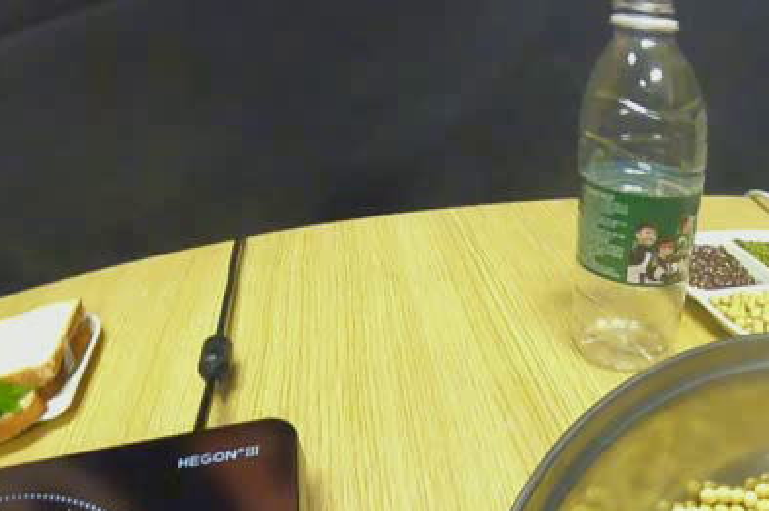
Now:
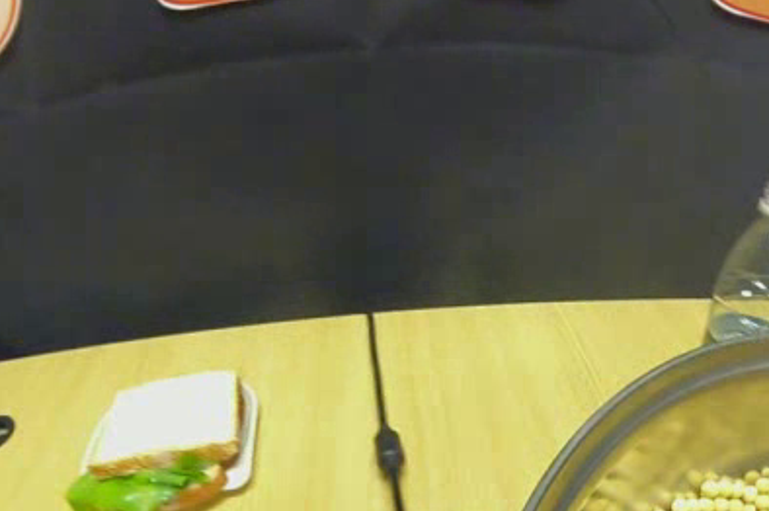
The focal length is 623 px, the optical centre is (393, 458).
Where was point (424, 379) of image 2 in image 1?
[288, 292]
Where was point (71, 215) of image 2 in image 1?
out of view
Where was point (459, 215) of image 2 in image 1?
[335, 130]
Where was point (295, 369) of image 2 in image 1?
[155, 299]
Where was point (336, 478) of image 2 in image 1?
[163, 399]
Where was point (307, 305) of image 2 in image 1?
[182, 237]
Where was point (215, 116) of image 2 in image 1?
[71, 56]
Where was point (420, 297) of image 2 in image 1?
[300, 217]
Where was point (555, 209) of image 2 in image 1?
[441, 115]
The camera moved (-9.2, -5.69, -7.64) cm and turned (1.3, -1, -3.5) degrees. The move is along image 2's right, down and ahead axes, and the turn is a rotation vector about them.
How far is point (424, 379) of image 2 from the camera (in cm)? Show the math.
Same point in image 1: (288, 292)
Lens distortion: too large to triangulate
Depth by eye ≈ 54.1 cm
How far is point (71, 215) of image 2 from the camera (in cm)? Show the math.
Same point in image 1: out of view, so can't triangulate
Depth by eye ≈ 54.5 cm
